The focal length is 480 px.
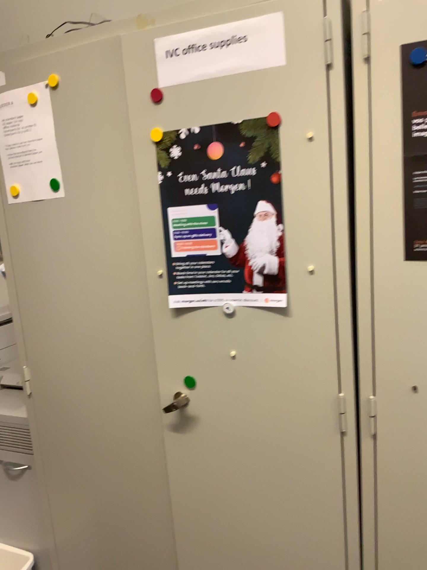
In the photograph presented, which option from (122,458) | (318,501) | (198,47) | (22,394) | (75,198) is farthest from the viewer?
(22,394)

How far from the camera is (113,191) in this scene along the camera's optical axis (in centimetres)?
121

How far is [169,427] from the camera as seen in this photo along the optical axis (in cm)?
127

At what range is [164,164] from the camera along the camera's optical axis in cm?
113

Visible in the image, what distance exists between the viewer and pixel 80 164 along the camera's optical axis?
4.06 ft

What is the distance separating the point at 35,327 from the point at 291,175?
0.88m

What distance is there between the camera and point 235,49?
3.36ft

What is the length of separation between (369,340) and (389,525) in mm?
446

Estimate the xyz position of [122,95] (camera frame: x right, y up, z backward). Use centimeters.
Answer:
(-22, 44, -114)

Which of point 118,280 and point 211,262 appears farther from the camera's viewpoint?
point 118,280

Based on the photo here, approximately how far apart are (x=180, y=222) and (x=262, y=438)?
0.57m

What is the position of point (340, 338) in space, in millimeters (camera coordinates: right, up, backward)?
(286, -134, -1066)

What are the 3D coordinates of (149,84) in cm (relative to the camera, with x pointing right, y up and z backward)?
(-15, 45, -110)

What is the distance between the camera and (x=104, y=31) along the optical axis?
45.2 inches

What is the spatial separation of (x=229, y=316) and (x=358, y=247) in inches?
13.4

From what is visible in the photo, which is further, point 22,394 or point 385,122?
point 22,394

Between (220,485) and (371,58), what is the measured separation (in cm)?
106

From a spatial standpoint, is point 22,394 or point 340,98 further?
point 22,394

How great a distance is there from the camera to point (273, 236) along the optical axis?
107cm

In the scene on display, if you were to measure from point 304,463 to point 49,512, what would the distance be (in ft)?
2.98

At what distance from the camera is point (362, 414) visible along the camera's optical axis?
1.08 m

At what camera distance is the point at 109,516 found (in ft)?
4.67

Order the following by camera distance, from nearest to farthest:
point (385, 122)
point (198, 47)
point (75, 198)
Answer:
point (385, 122), point (198, 47), point (75, 198)
